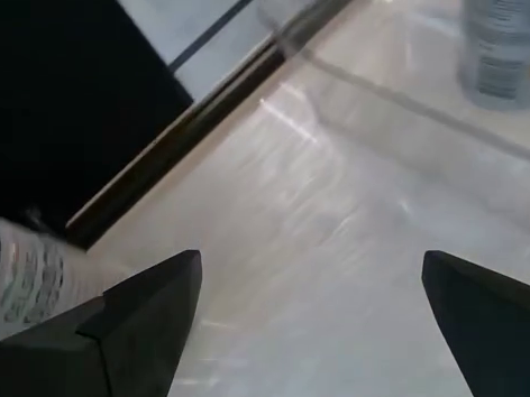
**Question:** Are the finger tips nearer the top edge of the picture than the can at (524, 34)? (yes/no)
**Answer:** No

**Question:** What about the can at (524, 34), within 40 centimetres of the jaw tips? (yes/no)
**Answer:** Yes

